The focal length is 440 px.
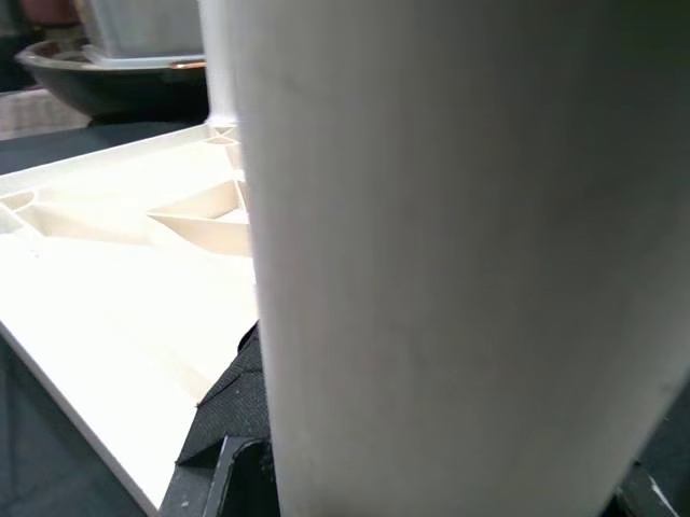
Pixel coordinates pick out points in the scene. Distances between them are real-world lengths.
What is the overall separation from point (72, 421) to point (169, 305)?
6.2 cm

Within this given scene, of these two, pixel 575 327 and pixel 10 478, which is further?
pixel 10 478

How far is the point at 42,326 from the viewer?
0.196 metres

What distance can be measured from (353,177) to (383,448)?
3.8 centimetres

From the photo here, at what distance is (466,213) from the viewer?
0.141ft

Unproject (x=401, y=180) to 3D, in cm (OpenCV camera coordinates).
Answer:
(0.5, -0.7, 4.3)

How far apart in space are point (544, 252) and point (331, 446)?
0.129 feet

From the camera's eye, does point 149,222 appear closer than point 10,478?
No

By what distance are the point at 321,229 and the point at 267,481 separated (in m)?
0.043

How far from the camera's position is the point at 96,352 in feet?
0.611

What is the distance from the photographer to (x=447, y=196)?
0.043 meters

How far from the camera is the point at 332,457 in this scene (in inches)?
2.43

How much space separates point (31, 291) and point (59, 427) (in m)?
0.078

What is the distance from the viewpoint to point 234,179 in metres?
0.323

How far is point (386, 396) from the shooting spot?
0.055m

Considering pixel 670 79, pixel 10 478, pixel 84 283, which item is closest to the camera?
pixel 670 79

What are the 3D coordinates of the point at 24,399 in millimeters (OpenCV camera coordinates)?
(-136, 62, 182)

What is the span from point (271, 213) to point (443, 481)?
0.044 m

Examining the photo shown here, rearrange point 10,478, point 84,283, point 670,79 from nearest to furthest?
point 670,79 < point 10,478 < point 84,283

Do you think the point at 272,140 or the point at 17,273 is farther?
the point at 17,273

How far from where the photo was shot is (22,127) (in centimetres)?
44.0

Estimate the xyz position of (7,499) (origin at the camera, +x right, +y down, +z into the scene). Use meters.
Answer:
(-0.120, 0.087, 0.154)

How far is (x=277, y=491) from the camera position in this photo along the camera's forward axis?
6.7 centimetres
